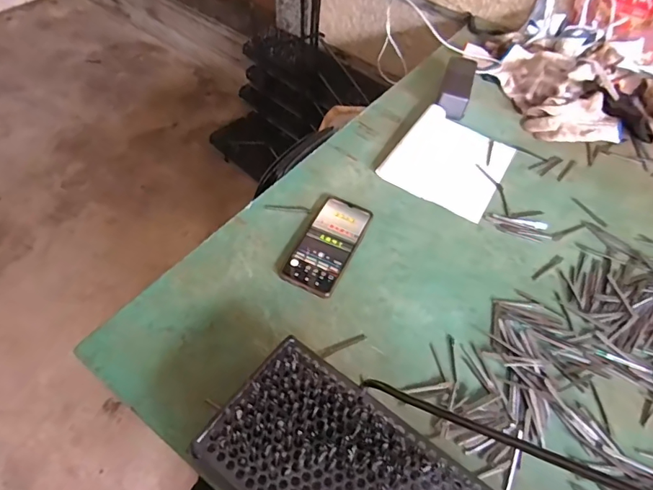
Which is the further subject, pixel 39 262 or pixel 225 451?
pixel 39 262

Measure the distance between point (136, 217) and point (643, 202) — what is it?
130.9 cm

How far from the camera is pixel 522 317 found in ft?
2.013

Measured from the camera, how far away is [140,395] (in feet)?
1.668

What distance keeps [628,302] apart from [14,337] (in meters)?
1.310

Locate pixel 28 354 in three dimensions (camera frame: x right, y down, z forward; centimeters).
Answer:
(-72.5, 26.5, 112.8)

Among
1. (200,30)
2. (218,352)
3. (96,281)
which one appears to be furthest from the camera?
(200,30)

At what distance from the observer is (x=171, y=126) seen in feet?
5.512

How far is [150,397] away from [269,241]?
252 millimetres

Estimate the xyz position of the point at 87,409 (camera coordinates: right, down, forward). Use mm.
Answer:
(-554, 382, 1077)

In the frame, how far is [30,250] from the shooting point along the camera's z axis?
1.299m

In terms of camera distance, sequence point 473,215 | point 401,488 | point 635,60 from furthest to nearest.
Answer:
point 635,60, point 473,215, point 401,488

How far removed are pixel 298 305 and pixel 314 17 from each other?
855 mm

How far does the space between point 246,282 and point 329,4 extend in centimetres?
107.1

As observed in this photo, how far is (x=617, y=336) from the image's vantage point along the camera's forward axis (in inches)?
23.82

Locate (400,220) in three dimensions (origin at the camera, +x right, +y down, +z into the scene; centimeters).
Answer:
(11.1, -3.6, 69.8)

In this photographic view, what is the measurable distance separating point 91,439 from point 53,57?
5.408ft

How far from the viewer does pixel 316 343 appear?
56.8 centimetres

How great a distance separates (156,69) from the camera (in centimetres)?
194.6

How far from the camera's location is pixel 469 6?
1.107 m

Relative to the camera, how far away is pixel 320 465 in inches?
16.53

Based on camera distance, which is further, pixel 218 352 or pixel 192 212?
pixel 192 212
